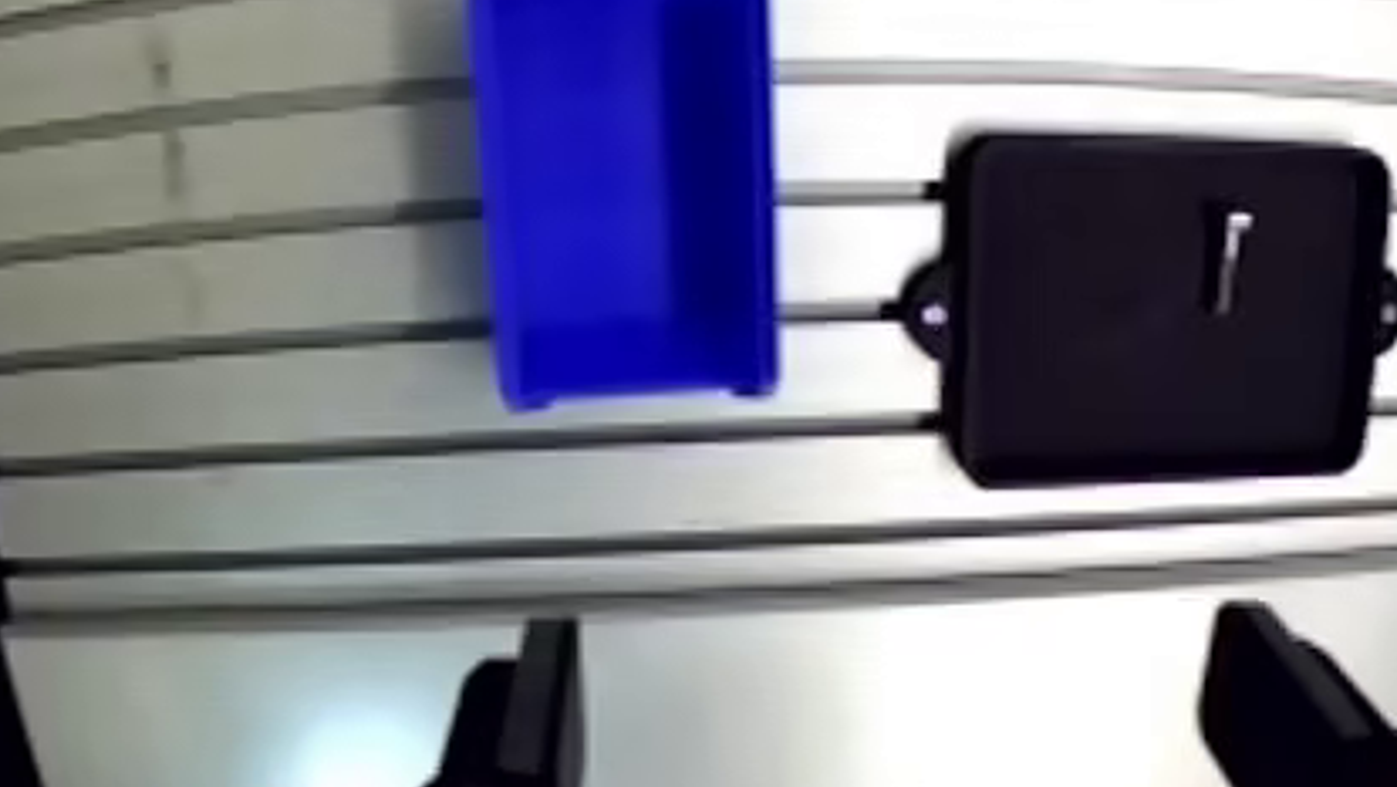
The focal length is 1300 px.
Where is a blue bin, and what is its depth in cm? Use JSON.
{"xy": [625, 177], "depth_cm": 50.5}
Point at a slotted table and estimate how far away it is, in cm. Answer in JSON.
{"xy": [261, 488], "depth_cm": 55.1}
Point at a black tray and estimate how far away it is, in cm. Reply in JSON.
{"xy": [1037, 403], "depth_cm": 54.0}
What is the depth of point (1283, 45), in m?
0.491
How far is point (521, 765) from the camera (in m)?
0.131
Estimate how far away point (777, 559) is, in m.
0.571
